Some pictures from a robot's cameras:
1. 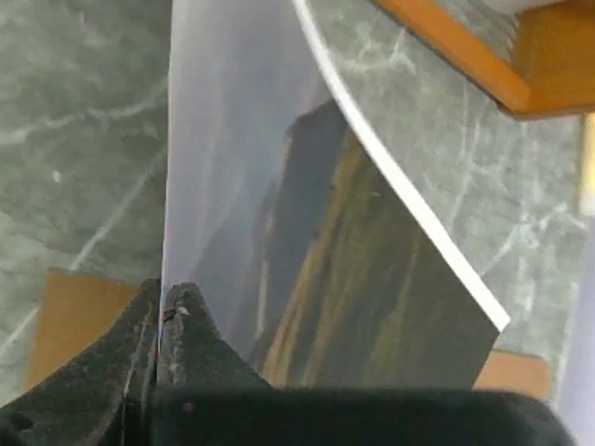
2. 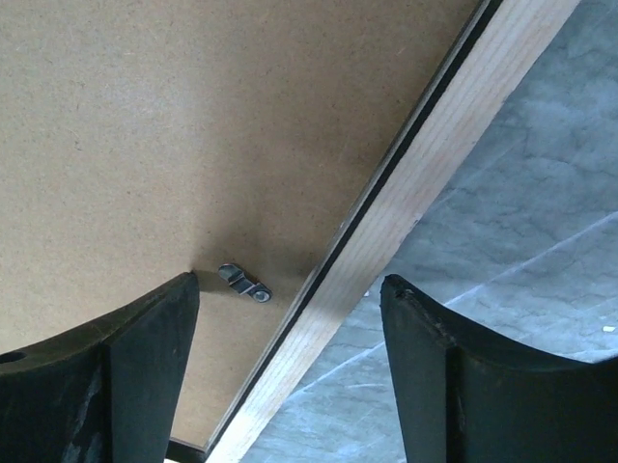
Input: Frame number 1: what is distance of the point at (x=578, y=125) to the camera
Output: 59.5 centimeters from the camera.
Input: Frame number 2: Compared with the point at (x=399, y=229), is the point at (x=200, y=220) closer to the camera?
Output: nope
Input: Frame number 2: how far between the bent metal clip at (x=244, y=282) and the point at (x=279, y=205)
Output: ~3.5 centimeters
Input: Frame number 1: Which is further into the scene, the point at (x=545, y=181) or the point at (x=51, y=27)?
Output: Farther: the point at (x=545, y=181)
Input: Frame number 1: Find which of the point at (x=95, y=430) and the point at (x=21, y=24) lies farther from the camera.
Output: The point at (x=21, y=24) is more distant.
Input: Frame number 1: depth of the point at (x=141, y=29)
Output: That's 32.8 centimeters.
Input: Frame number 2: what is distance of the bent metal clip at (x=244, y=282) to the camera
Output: 15.7 centimeters, roughly.
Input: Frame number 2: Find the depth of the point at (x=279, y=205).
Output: 14.1 centimeters.
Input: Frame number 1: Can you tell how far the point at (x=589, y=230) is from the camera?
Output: It's roughly 60.7 centimeters from the lens.
